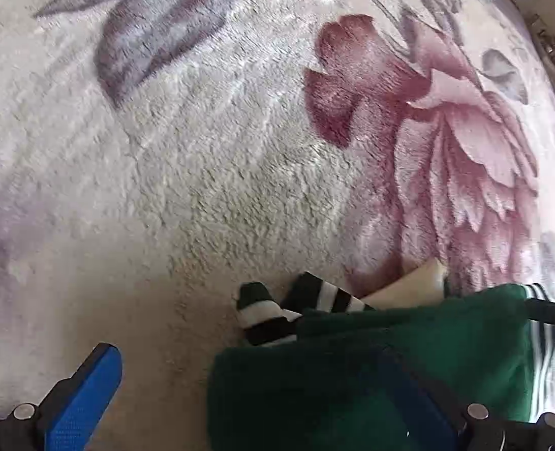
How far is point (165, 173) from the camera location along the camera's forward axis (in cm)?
19.1

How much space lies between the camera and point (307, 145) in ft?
0.763

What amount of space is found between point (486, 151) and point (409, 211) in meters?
0.197

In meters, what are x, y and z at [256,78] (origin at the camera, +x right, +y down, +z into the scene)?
(-0.015, -0.120, 0.235)

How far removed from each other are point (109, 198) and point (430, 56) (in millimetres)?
419

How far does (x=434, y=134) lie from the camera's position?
0.964ft

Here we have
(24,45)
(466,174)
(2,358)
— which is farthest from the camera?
(466,174)

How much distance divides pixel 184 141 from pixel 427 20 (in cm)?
46.0

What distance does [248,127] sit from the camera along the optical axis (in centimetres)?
22.0

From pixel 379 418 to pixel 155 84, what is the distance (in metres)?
0.249

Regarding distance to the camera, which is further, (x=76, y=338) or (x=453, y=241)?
(x=453, y=241)

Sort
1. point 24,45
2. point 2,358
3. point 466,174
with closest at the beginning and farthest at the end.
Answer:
point 2,358 → point 24,45 → point 466,174

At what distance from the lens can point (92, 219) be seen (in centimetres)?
16.9

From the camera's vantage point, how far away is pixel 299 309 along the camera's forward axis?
0.634 ft

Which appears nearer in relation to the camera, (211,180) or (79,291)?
(79,291)

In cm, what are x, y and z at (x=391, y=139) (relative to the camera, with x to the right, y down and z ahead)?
(10.4, -7.9, 26.6)

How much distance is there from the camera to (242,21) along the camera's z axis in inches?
9.80

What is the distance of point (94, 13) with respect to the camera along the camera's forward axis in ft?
0.670

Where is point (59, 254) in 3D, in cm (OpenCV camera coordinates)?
(-13.3, 1.5, 15.7)

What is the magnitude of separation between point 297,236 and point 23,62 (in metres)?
0.274

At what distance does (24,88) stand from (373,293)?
12.54 inches

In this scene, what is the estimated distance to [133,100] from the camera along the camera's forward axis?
0.195m

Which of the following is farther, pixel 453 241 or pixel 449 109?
pixel 449 109
